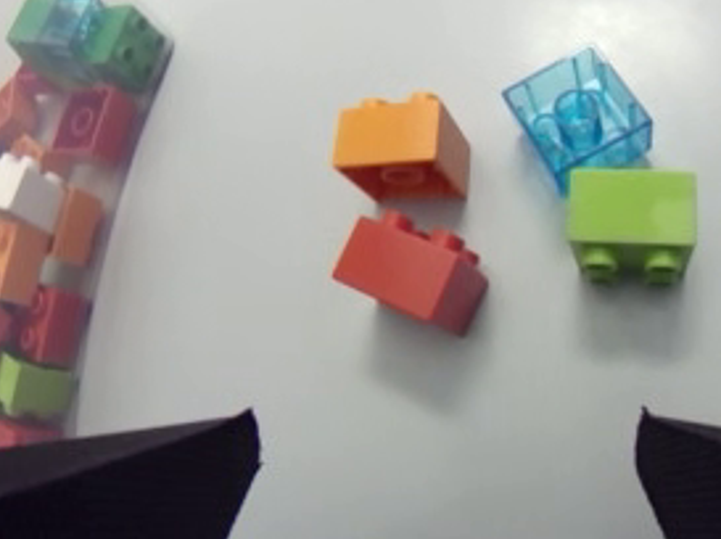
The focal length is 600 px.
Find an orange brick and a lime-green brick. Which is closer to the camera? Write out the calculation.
Orange brick: at (3, 268), depth ≈ 17.8 cm
Lime-green brick: at (632, 231), depth ≈ 13.8 cm
Depths: 13.8 < 17.8
Closer: lime-green brick
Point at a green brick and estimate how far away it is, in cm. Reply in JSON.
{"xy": [33, 387], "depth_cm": 19.6}
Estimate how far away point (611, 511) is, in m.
0.153
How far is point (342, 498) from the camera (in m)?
0.177
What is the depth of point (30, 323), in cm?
19.3
